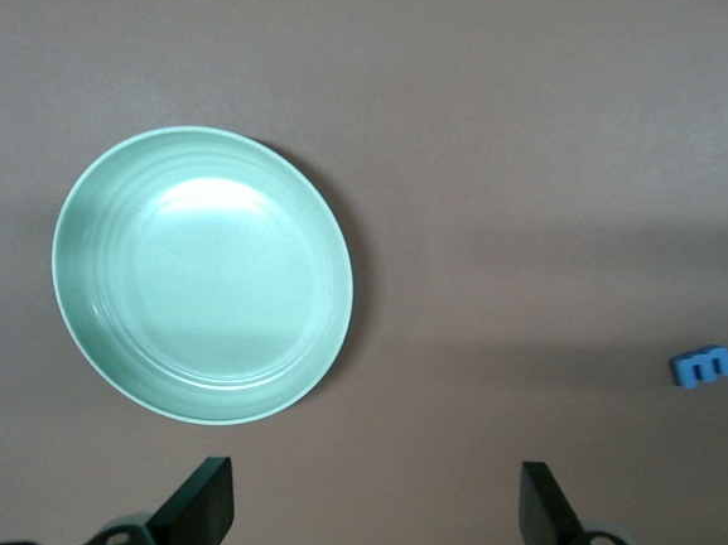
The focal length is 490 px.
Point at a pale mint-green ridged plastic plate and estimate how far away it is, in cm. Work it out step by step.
Pixel: (203, 279)
Edges: (92, 165), (313, 386)
Apparent size = sqrt((313 - 92)**2 + (386 - 165)**2) = 313 px
Actual size ~ 19.8 cm
Distance = focal length * actual size / apparent size = 490 * 19.8 / 313 = 31.0 cm
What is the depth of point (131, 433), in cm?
37.7
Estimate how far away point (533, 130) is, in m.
0.32
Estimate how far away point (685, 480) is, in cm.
37.6
